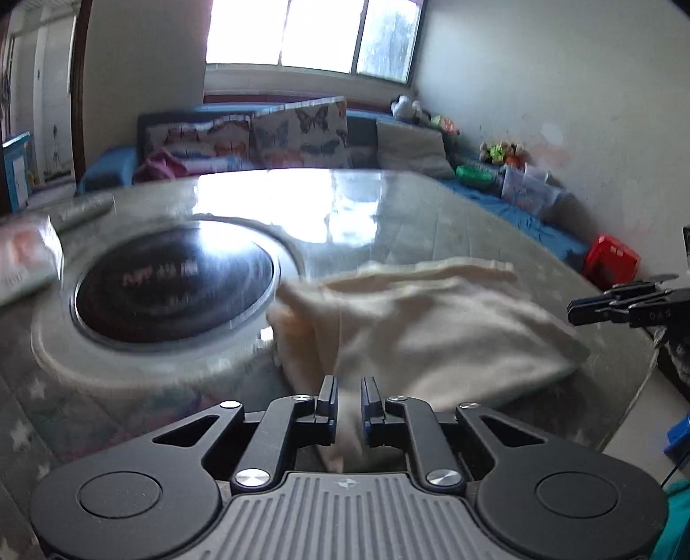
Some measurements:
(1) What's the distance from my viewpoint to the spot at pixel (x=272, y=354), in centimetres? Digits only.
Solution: 23.6
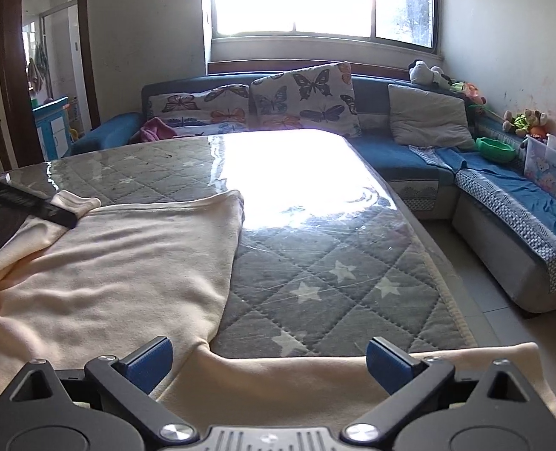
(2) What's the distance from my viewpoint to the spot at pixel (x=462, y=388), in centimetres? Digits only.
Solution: 7.1
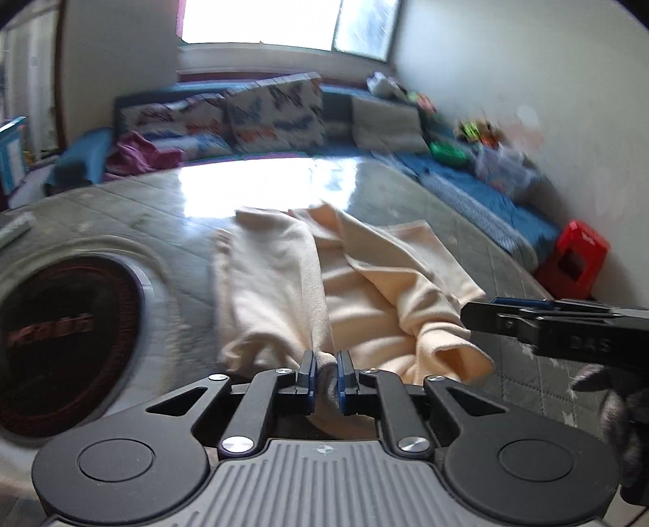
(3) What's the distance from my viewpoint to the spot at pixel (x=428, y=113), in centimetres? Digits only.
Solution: 208.5
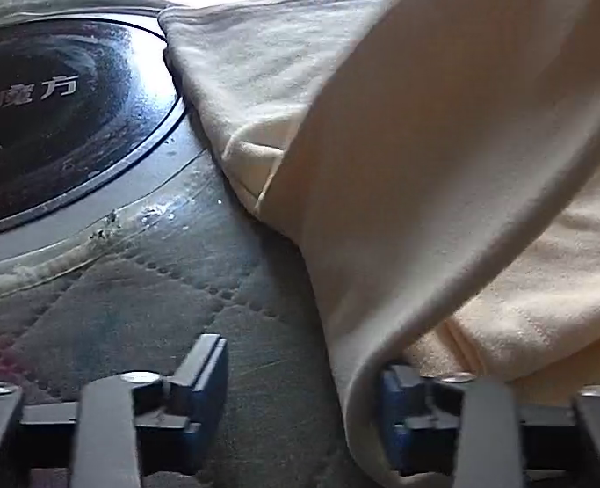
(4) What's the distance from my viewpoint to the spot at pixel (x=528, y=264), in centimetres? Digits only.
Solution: 19.9
